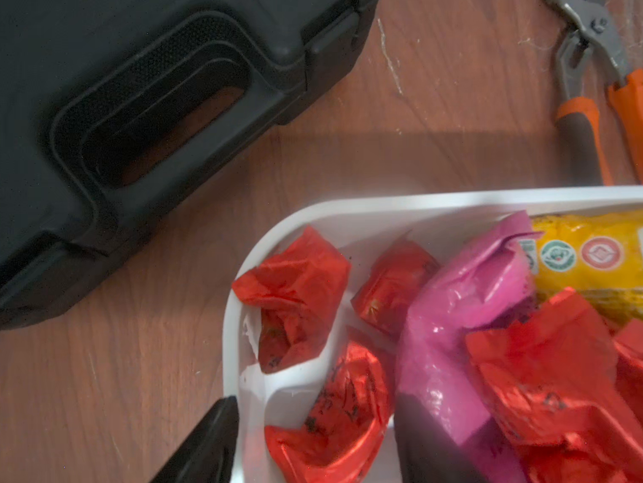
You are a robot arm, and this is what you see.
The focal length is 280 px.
For this image, determine the depth of point (305, 399). Measure in m. Digits only.
0.166
Camera-to-point (73, 213) range (m)? Digits only.
0.106
How far into the scene is point (639, 205), counting from the camera (m)? Digits only.
0.139
Would you say point (397, 207) lies more than 0.05m from where the camera is?
Yes.
What is the distance between point (332, 278) and point (539, 461), measured point to point (m)? Digits only.
0.114
What's the straight distance from point (73, 213) over to point (305, 399) (m)? Digits only.
0.142
How far does point (539, 461) lie from the point of view of this shot (m)? Digits only.
0.118
